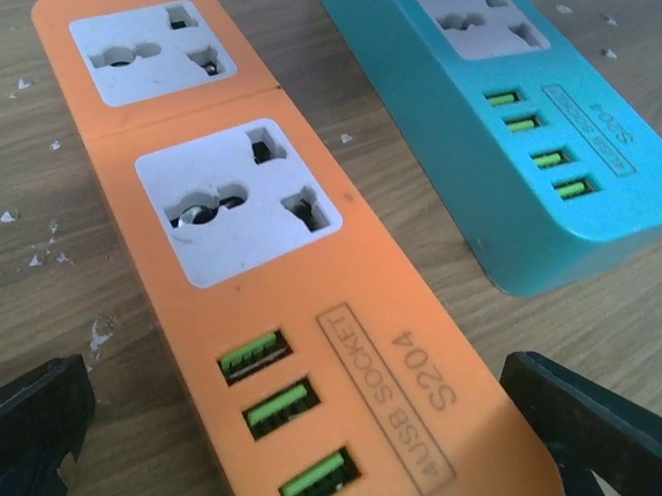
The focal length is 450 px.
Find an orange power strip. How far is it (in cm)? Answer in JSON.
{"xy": [332, 377], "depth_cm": 7.6}
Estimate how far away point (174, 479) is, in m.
0.093
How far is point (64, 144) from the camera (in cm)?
13.3
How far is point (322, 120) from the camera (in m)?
0.151
